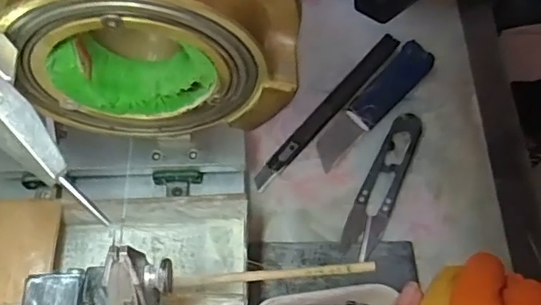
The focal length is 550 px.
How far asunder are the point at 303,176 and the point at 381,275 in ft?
0.245

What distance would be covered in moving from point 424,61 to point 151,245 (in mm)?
212

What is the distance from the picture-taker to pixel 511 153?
350mm

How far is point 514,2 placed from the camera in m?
0.487

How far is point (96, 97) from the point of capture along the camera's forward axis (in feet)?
0.694

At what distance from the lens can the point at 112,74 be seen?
0.709 feet

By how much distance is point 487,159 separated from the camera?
0.348 metres

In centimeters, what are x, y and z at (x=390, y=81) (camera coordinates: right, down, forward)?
(7.8, -4.7, 36.0)

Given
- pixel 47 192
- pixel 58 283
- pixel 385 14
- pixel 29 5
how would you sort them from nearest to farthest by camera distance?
pixel 29 5, pixel 58 283, pixel 385 14, pixel 47 192

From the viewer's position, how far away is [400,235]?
0.329 meters

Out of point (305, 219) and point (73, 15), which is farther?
point (305, 219)

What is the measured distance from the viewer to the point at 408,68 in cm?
36.3

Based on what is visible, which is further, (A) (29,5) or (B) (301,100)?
(B) (301,100)

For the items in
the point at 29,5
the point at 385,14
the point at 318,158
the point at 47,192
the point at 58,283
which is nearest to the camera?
the point at 29,5

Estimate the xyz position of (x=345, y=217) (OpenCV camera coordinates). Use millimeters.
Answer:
(45, 39, 330)

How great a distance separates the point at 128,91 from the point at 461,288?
0.489ft

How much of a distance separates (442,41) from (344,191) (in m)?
0.130

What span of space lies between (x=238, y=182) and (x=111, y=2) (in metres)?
0.173

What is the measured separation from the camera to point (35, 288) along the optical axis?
188 mm

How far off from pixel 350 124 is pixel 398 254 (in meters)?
0.086

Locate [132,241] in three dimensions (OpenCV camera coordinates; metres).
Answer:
(-0.075, 0.048, 0.299)

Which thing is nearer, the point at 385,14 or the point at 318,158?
the point at 385,14

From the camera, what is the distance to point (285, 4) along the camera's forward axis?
197 millimetres
